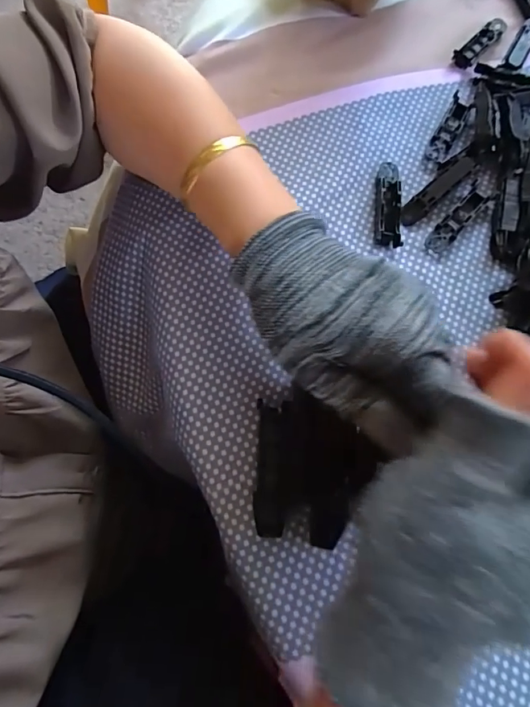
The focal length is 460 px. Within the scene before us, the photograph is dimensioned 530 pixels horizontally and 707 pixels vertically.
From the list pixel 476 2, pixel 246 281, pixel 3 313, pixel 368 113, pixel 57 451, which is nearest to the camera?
pixel 246 281

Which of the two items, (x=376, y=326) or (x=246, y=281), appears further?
(x=246, y=281)

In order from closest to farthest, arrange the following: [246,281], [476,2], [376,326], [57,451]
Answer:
[376,326] < [246,281] < [57,451] < [476,2]

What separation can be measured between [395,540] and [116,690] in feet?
0.873

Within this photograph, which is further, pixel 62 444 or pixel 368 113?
pixel 368 113

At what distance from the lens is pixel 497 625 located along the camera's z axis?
15.0 centimetres

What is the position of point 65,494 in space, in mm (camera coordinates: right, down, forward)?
(-123, 84, 287)

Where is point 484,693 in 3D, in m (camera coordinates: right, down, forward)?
(0.108, 0.165, 0.258)

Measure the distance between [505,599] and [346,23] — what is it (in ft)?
1.277

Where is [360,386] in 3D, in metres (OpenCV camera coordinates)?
(0.039, 0.012, 0.195)

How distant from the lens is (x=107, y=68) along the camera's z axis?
0.246 m

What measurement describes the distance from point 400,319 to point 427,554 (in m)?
0.082

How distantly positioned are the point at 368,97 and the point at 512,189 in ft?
0.400

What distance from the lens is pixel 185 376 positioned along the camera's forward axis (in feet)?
0.894

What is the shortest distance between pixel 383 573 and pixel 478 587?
2.8 centimetres

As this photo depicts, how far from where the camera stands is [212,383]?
0.272m

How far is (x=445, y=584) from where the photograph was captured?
151 millimetres

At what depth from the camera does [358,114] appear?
0.321 m

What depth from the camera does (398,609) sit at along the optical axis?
6.31 inches

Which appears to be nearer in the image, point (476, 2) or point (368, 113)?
point (368, 113)

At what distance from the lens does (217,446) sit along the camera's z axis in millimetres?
266

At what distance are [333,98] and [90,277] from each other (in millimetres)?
235

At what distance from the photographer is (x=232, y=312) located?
282 millimetres
